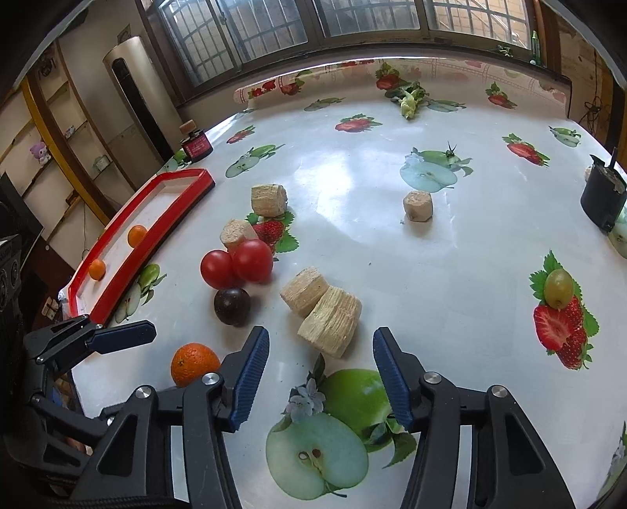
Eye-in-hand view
[INFO] viewer distance to the spot at column 241, row 174: 0.317 m
[INFO] distance between the spot at column 340, row 462 and the spot at column 345, row 268: 0.131 m
[INFO] the red tray at column 157, row 239 camera range: 0.259 m
[INFO] real distance the red tray at column 157, row 239 to the spot at column 173, row 410: 0.269 m
[INFO] farther target (the spot at column 499, row 229, the spot at column 340, row 462): The spot at column 499, row 229
